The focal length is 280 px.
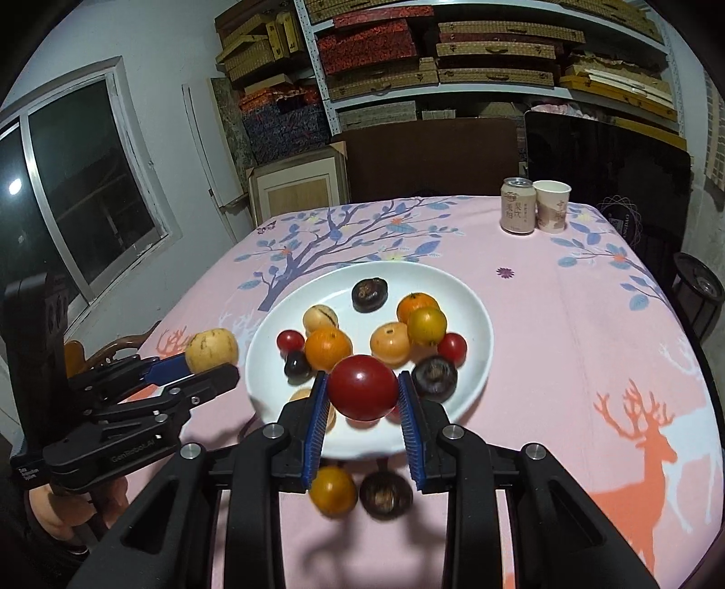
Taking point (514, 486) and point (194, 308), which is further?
point (194, 308)

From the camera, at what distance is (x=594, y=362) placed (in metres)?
0.215

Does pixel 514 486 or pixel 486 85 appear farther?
pixel 486 85

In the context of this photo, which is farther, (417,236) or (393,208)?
(393,208)

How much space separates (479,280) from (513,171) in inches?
40.67

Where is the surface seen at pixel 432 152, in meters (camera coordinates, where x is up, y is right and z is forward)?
(0.725, 0.312, 1.117)

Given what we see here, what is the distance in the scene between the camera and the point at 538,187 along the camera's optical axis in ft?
1.301

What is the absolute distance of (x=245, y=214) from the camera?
158.0 centimetres

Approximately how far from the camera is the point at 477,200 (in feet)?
1.799

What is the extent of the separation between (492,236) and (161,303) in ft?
4.713

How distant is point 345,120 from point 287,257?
3.578 feet

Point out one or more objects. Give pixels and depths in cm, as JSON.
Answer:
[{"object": "drink can", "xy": [518, 206], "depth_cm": 39.3}, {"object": "paper cup", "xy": [552, 206], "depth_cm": 37.5}, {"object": "yellow fruit", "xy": [333, 492], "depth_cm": 16.8}, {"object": "dark fruit", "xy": [385, 496], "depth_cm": 16.7}, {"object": "red tomato", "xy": [363, 386], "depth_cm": 10.7}]

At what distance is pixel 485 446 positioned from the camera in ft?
0.231

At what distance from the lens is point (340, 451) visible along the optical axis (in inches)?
7.50

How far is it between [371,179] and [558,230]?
3.489 feet

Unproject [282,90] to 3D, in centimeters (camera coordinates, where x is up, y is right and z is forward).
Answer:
(136.3, -51.0, 128.8)

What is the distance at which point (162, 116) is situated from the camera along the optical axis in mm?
886

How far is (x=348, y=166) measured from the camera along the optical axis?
50.45 inches
